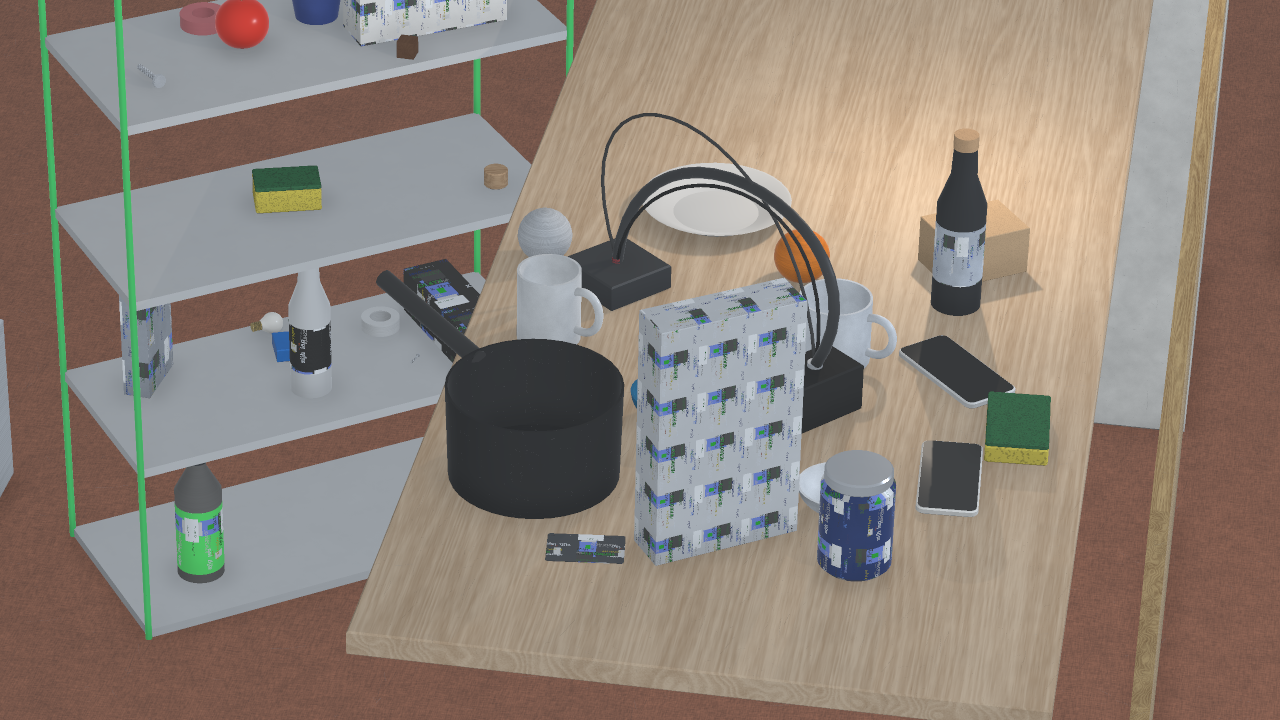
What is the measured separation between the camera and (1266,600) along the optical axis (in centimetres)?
623.1

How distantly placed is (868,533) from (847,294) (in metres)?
0.512

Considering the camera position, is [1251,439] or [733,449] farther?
[1251,439]

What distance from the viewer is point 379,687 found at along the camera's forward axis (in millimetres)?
5999

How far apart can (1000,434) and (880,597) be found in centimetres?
32.8

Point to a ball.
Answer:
(544, 232)

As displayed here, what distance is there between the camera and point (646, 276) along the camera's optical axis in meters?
5.090

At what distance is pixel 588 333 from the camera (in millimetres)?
4983

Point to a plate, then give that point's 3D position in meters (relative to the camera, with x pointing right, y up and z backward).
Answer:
(715,204), at (0.095, 0.195, -5.301)

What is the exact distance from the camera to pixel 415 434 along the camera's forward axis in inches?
258.87

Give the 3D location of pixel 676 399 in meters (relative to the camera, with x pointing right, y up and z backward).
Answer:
(0.039, -0.042, -4.512)

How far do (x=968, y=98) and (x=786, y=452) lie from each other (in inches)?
42.75

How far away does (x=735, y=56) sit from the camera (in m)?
5.658

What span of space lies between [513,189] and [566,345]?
1332mm

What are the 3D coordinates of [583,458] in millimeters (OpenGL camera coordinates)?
(-62, -109, -4666)

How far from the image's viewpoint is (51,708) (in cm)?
594.1

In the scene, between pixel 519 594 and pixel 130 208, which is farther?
pixel 130 208

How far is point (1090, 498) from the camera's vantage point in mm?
6457
